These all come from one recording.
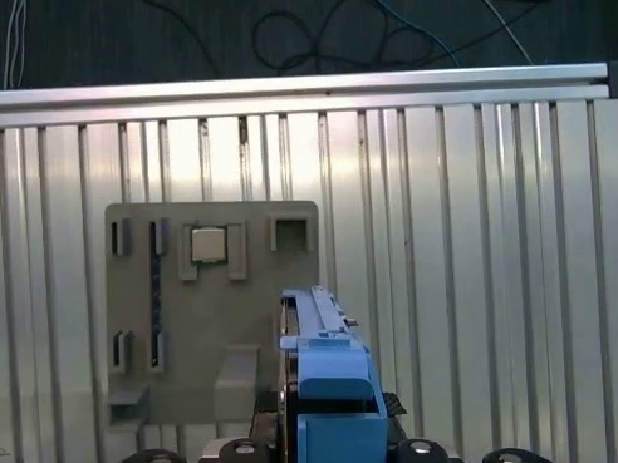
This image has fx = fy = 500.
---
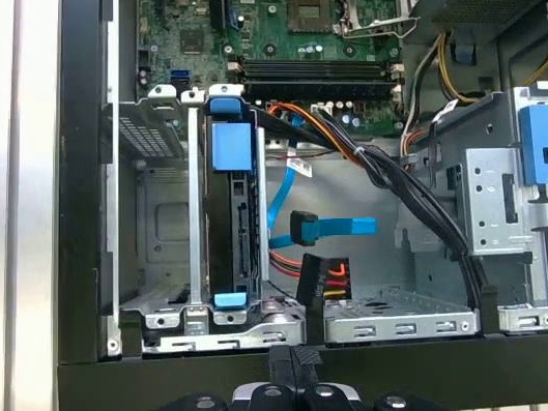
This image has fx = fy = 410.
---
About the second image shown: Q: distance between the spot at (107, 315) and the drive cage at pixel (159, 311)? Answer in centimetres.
2.9 cm
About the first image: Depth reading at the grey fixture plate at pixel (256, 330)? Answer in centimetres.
48.8 cm
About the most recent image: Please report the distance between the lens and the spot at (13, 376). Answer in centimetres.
34.5 cm
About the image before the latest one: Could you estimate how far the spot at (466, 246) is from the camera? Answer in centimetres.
51.1 cm
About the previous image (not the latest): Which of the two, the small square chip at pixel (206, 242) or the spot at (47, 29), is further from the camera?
The spot at (47, 29)
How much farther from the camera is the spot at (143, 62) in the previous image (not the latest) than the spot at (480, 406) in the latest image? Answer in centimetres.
109.0 cm
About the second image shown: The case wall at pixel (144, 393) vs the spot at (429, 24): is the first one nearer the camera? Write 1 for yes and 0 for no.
1
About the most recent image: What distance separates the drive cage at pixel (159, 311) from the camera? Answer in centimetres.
22.1 cm
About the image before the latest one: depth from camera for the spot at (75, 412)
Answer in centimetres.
48.2 cm
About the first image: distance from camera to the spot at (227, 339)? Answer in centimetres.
48.6 cm
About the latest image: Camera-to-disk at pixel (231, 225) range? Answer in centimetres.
22.5 cm
